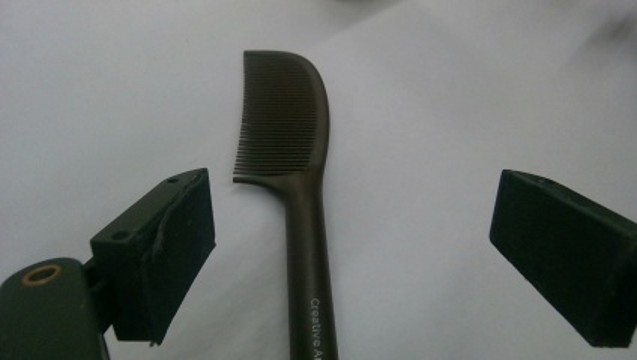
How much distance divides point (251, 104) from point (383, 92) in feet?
0.30

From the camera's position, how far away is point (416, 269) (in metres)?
0.17

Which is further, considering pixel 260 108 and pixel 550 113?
pixel 550 113

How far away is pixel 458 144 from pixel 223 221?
0.16m

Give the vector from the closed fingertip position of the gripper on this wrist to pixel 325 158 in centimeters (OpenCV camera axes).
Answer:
(-0.6, -1.4, 7.0)

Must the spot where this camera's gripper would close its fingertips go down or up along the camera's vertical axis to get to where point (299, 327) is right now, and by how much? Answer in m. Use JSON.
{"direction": "down", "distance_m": 0.056}

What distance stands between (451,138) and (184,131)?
0.550 feet

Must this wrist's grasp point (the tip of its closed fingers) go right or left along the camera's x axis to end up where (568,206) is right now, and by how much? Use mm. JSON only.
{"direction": "right", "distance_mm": 47}

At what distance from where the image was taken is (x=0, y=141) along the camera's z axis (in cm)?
15.8

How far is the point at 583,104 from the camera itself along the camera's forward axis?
0.869 ft

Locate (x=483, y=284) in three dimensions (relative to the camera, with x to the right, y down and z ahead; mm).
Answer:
(86, 54, 170)

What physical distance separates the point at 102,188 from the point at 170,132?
44mm

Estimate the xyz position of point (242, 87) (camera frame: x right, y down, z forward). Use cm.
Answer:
(-4.8, -5.8, 20.5)

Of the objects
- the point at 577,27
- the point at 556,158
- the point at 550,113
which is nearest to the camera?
the point at 556,158

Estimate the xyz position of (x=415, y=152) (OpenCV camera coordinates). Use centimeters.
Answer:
(6.1, -1.8, 20.6)

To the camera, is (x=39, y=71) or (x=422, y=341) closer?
(x=422, y=341)

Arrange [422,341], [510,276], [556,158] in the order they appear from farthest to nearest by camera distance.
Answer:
[556,158] > [510,276] > [422,341]

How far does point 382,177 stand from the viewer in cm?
19.2

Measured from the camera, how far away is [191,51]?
0.695 feet

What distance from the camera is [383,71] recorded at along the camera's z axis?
239 mm

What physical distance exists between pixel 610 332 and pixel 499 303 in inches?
4.29

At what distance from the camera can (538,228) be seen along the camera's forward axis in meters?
0.08

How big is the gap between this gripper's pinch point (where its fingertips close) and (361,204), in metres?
0.07

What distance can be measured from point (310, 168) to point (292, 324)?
7.8 centimetres

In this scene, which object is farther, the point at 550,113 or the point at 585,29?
the point at 585,29

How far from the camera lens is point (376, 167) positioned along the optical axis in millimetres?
194

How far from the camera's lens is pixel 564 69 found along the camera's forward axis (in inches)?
11.19
